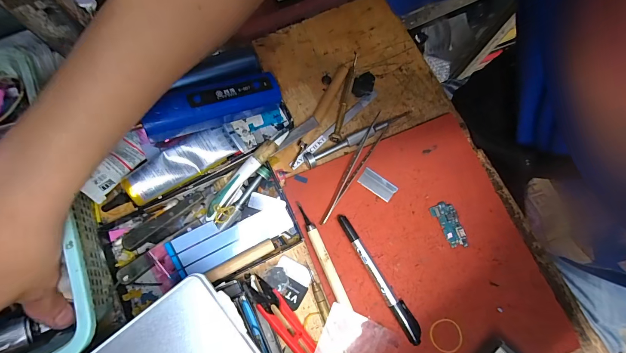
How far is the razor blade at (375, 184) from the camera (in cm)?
31.3
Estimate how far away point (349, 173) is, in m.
0.308
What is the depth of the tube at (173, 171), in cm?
29.7
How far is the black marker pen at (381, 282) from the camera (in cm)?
28.9
